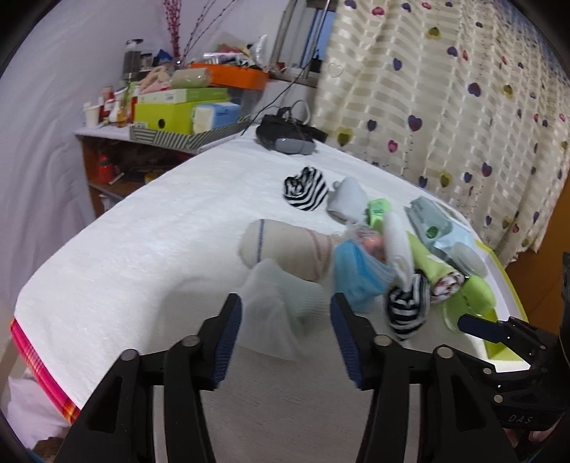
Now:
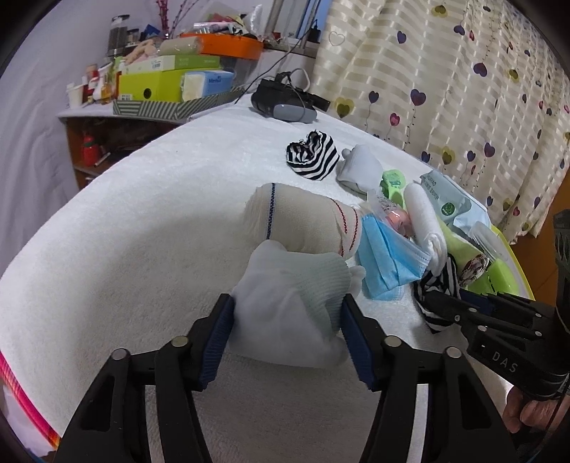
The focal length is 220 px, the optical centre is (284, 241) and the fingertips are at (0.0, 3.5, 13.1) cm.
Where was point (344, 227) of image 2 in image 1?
[318, 255]
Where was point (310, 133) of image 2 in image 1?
[304, 168]
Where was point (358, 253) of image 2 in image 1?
[334, 272]
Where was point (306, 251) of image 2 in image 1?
[289, 272]
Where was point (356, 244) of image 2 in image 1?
[329, 267]
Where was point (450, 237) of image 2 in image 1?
[423, 258]
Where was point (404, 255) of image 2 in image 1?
[372, 273]
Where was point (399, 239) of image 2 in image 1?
[369, 260]
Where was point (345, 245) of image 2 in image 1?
[318, 269]
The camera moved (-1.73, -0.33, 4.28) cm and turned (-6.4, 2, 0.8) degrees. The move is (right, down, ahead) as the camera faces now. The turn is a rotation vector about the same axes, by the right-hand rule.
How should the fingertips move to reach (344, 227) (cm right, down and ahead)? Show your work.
Match in image 1: (318, 255)
Lens distortion: small
Without the rotation = (318, 255) rotated by (6.4, -2, -0.8) degrees = (310, 230)
Shift in x = 310 − 344 = -34 px
Pixels from centre = 310 − 284 = 26 px
Depth = (focal length × move right − pixels from centre × move ahead) ÷ shift = (220 × (-1.73) − 26 × 4.28) ÷ (-34) = (-380.6 − 111.28) ÷ (-34) = -491.88 ÷ (-34) = 14.5 cm
Right of the camera = (x − centre x) × depth ÷ focal length = (344 − 284) × 14.5 ÷ 220 = 4.0 cm
Down from the camera = (y − centre y) × depth ÷ focal length = (227 − 241) × 14.5 ÷ 220 = -0.9 cm
Offset = (right, down, depth) − fingertips = (4.0, -0.9, 14.5) − (0.0, 3.5, 13.1) = (4.0, -4.4, 1.4) cm
If I closed now, would that point be between the fingertips? no
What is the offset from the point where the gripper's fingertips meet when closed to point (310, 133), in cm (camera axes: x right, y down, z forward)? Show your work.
Match in image 1: (304, 168)
Lens distortion: too large to triangulate
Estimated depth ≈ 26.0 cm
Right of the camera ≈ 3.4 cm
Down from the camera ≈ -14.0 cm
Offset = (right, down, depth) − fingertips = (3.4, -14.0, 26.0) − (0.0, 3.5, 13.1) = (3.4, -17.5, 12.9) cm
If I closed now, would that point be between the fingertips? no
